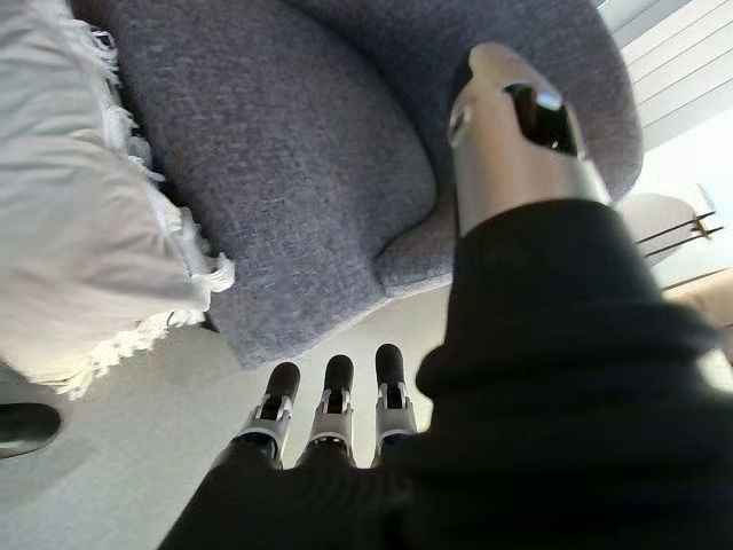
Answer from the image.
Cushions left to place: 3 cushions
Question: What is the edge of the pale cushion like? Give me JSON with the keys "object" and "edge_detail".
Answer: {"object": "pale cushion", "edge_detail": "white tasselled fringe"}

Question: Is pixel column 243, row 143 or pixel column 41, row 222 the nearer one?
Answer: pixel column 41, row 222

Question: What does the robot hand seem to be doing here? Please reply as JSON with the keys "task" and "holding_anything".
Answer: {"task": "reaching near an upholstered chair with a cushion", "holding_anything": false}

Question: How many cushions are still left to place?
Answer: There are 3 cushions left to place.

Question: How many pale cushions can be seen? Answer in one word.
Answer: One

